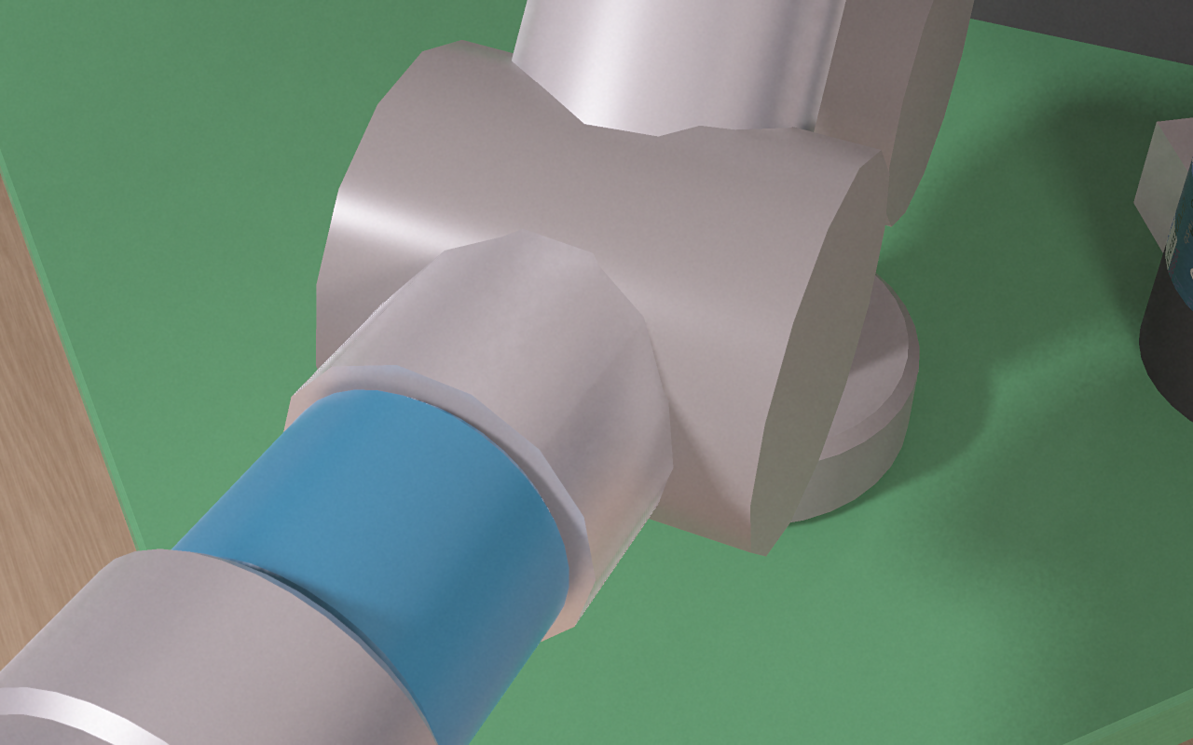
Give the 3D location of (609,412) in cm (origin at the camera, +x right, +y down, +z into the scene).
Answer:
(0.2, 0.7, 30.6)

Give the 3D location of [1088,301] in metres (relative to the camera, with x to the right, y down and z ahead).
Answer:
(0.172, -0.025, 0.629)

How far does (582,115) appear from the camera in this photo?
0.34 metres

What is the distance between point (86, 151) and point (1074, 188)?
373 millimetres

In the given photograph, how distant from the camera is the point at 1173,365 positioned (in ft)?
1.93

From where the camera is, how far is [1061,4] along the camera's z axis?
2.381 ft

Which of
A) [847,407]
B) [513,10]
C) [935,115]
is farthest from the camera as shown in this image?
[513,10]

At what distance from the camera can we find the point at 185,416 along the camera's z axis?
1.938ft

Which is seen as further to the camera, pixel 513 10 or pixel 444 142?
pixel 513 10

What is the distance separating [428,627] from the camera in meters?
0.27

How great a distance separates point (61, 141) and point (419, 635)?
1.560 feet

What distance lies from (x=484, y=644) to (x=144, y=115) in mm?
472

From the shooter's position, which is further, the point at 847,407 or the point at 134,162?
the point at 134,162

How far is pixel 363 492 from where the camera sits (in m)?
0.28

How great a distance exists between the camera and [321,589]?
10.34 inches

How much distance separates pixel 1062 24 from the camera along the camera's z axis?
732 millimetres

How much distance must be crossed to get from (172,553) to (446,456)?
4.7 centimetres

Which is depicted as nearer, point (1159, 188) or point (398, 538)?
point (398, 538)

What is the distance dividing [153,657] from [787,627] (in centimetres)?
31.4

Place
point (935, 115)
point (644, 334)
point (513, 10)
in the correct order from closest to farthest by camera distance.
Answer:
point (644, 334)
point (935, 115)
point (513, 10)

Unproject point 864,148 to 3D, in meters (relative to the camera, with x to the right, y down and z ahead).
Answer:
(0.051, -0.042, 0.341)

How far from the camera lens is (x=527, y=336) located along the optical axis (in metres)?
0.30
